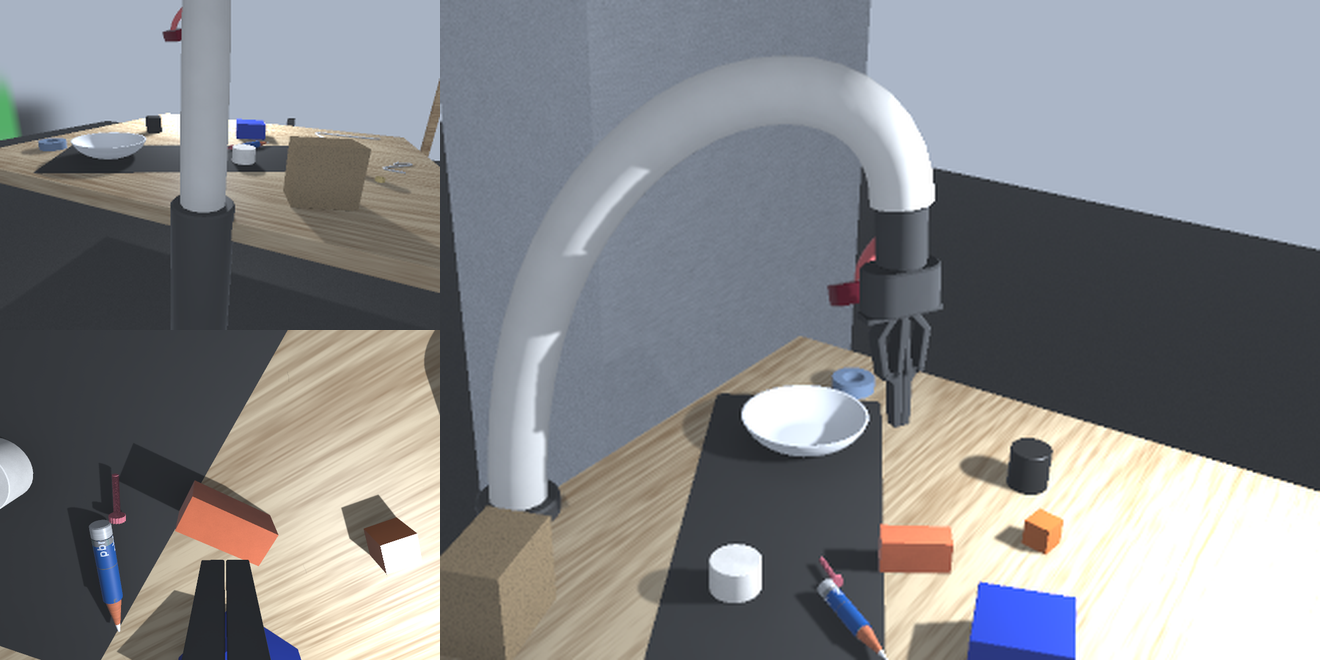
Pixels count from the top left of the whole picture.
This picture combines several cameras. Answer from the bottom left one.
1. Give me the range from the camera to the marker at (107, 567). In mm, please.
281
2. From the camera's point of view, is the cube at (393, 545) more than 200 millimetres away? Answer yes or no.
yes
3. Looking at this photo, what's the depth of point (350, 604) (mm)?
328
4. Please tell me the depth of the block at (226, 524) as seen from the camera. In mm, please.
246
